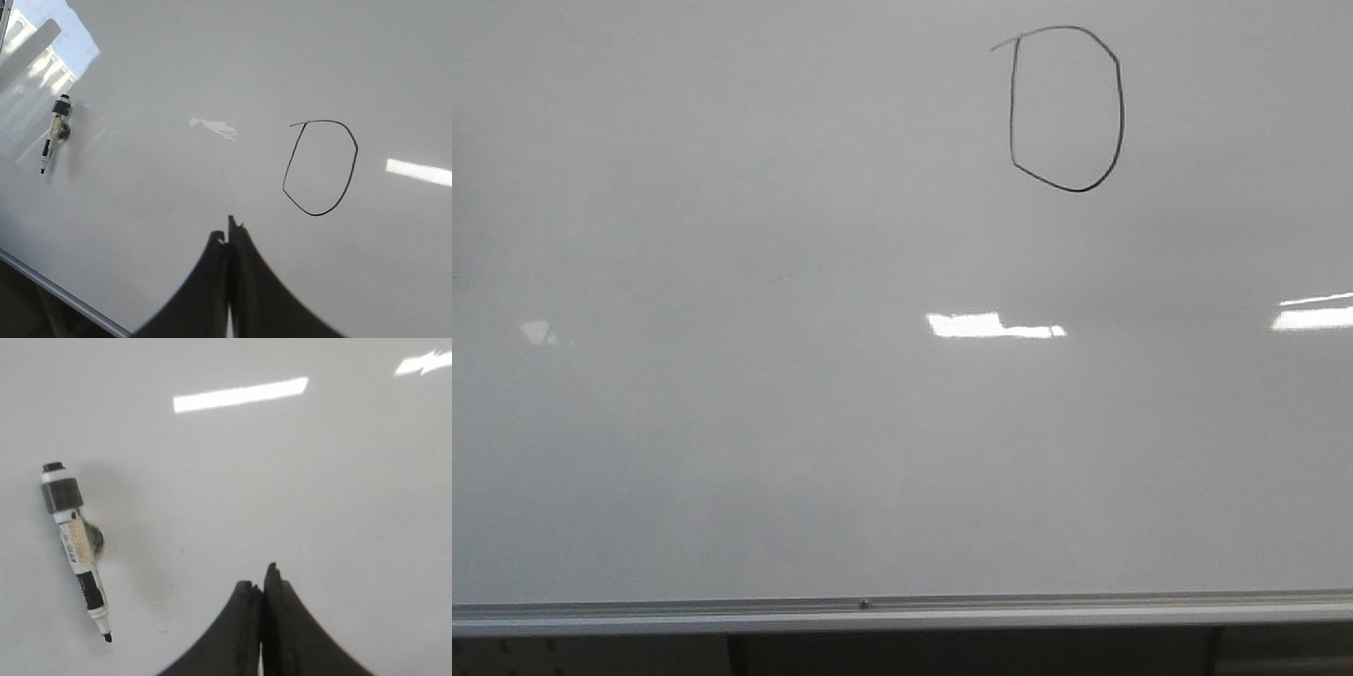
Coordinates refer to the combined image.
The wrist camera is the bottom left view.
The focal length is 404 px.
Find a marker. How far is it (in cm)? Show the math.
Pixel: (78, 548)
Edge pixels: (51, 463), (111, 641)
Size in the image = sqrt((111 - 51)^2 + (641 - 463)^2) = 188 px
Real size: about 14.0 cm
Depth = focal length * real size / size in the image = 404 * 14.0 / 188 = 30.1 cm
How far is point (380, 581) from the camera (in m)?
0.392
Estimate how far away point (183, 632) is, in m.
0.355
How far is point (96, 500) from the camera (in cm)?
31.7
